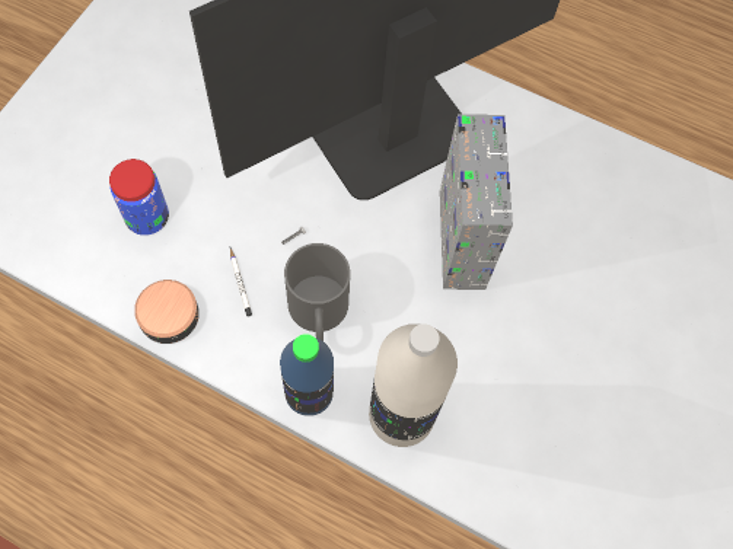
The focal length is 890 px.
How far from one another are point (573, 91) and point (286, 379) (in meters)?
1.45

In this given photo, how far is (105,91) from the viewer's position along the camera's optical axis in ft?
4.54

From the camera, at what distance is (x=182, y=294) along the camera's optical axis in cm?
121.6

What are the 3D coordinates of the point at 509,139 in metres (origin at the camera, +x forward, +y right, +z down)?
(1.376, 0.219, -0.208)

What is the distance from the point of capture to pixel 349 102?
1218 millimetres

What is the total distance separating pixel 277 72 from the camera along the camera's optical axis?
106.5 centimetres

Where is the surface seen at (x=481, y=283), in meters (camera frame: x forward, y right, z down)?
(1.251, 0.160, 0.012)

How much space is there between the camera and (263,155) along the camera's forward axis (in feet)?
3.97

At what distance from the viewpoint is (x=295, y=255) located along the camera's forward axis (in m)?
1.17

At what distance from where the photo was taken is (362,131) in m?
1.36

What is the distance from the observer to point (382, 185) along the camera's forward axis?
4.344ft

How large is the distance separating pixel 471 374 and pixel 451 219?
0.21m

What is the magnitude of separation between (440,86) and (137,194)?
1.676 feet

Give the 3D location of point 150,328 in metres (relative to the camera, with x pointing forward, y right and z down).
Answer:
(1.196, -0.292, 0.073)

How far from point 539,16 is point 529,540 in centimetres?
73.4

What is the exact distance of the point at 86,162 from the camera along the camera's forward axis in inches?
52.45
